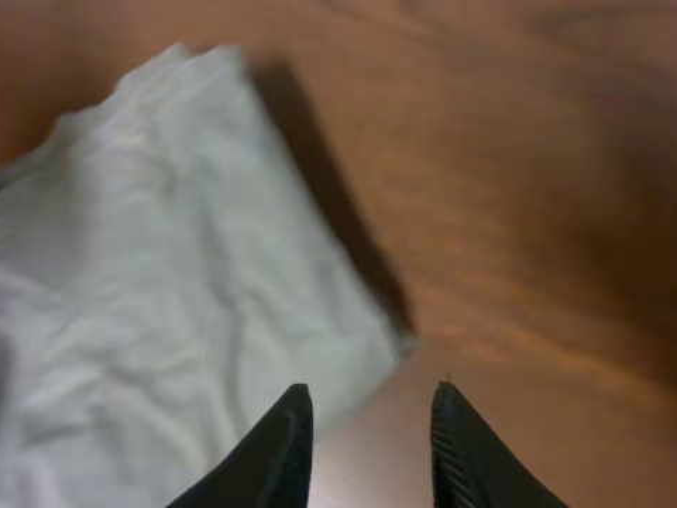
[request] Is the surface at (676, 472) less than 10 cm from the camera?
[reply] no
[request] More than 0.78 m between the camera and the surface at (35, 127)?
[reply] no
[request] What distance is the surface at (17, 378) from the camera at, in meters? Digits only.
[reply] 0.279
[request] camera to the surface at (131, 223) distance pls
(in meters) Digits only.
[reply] 0.286
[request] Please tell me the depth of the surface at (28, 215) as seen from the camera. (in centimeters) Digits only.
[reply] 30.8
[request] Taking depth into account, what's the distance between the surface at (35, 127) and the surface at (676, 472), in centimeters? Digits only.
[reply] 50.2
